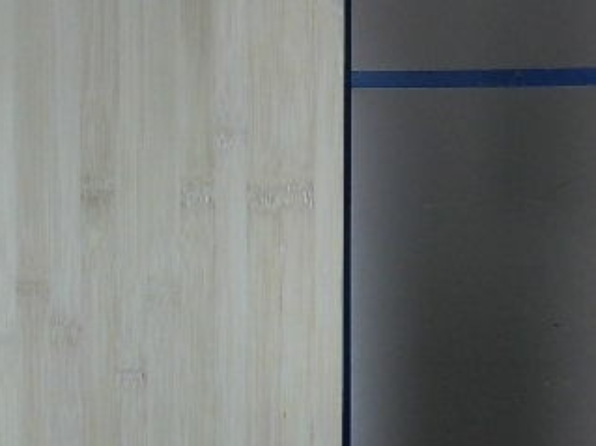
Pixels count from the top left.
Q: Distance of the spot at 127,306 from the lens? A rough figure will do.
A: The spot at 127,306 appears at a camera distance of 51 cm.
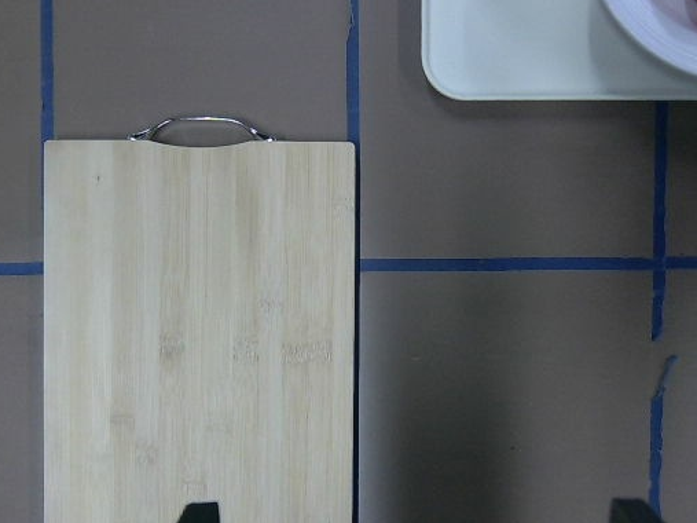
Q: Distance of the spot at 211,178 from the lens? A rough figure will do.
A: The spot at 211,178 appears at a camera distance of 49 cm.
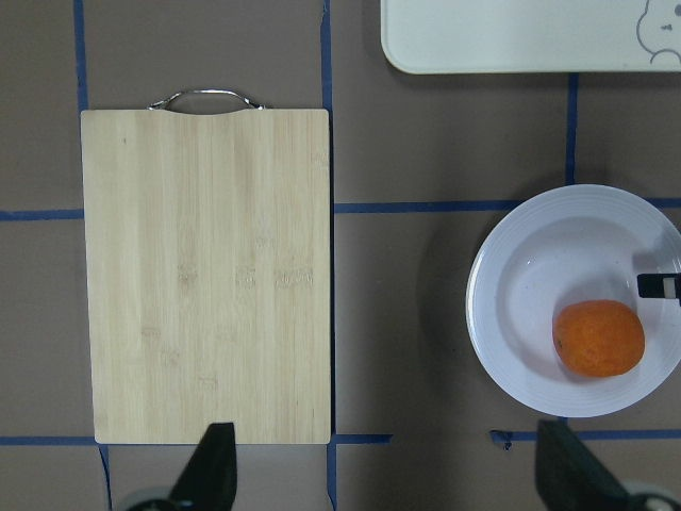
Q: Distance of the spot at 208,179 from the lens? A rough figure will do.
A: The spot at 208,179 appears at a camera distance of 48 cm.
